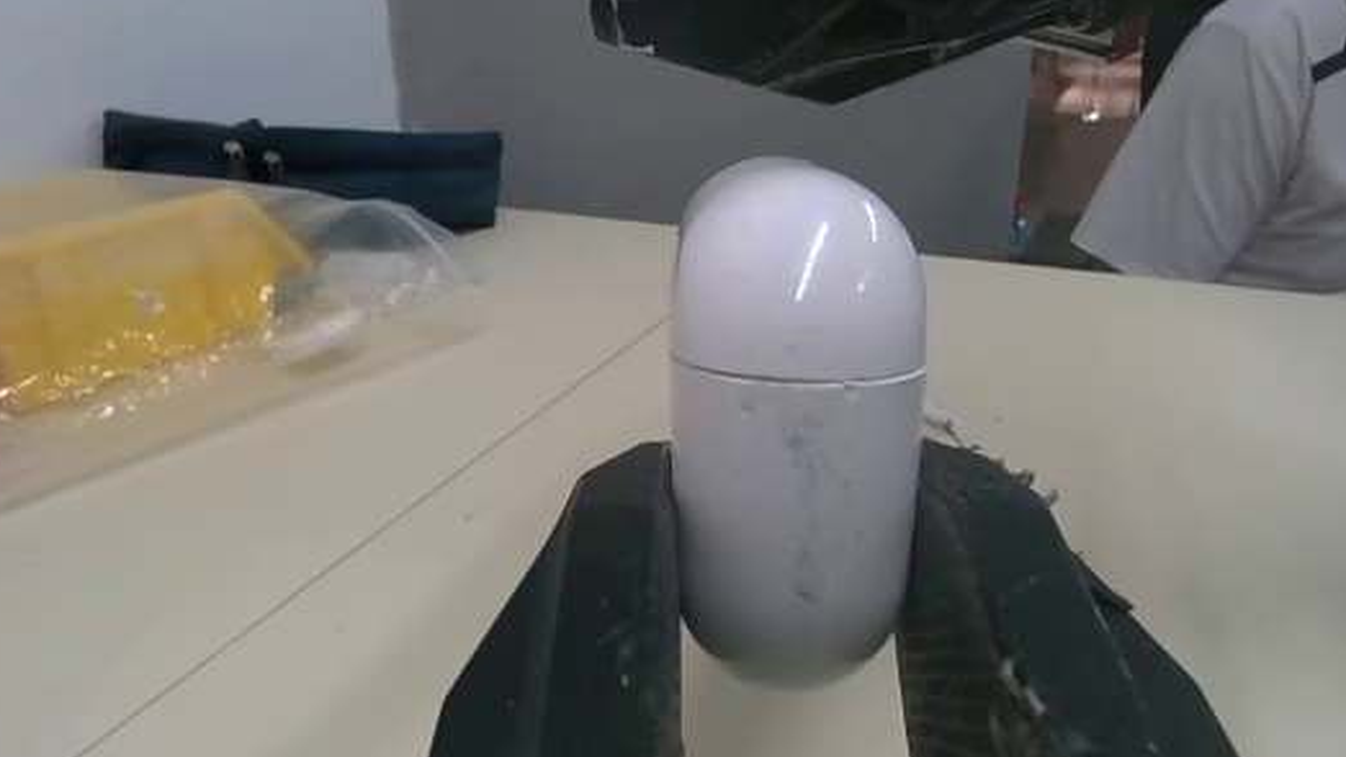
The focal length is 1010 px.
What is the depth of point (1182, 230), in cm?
88.1
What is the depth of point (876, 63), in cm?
11.2
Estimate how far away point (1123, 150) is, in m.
0.893
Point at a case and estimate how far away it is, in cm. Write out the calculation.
Location: (799, 410)
Endpoints: (797, 160), (797, 686)
Size in the image = 686 - 160 = 526 px
True size ≈ 4.4 cm
Distance from the camera = focal length · true size / size in the image = 1010 · 4.4 / 526 = 8.4 cm
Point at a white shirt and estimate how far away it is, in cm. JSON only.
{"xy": [1267, 158], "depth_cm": 86.1}
